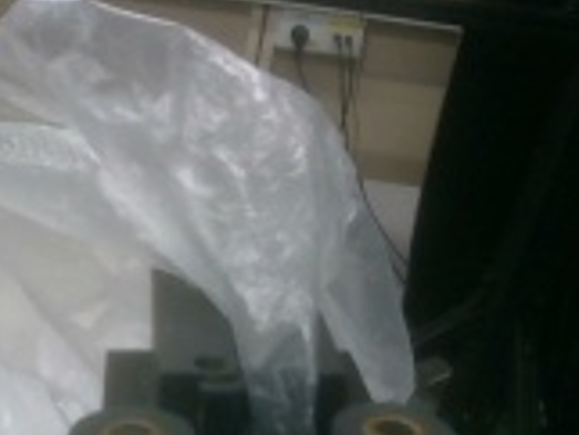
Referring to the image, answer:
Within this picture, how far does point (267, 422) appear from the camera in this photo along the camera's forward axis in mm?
81

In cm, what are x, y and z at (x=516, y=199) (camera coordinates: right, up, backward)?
(36.7, 2.8, -138.7)

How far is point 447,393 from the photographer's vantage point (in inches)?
60.46

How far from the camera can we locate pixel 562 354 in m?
1.395

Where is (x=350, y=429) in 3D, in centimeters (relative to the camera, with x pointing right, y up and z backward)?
(0.5, -1.9, -7.3)

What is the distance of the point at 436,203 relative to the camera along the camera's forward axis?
4.798ft

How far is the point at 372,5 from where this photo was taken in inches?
47.90

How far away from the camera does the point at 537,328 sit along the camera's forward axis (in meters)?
1.396

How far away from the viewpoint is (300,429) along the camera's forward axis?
8.1cm

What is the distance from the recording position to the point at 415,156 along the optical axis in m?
1.809

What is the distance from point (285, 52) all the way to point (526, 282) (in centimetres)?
68.7

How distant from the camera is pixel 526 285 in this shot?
4.502ft

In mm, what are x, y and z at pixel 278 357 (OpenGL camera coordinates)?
(-1, -16, -87)
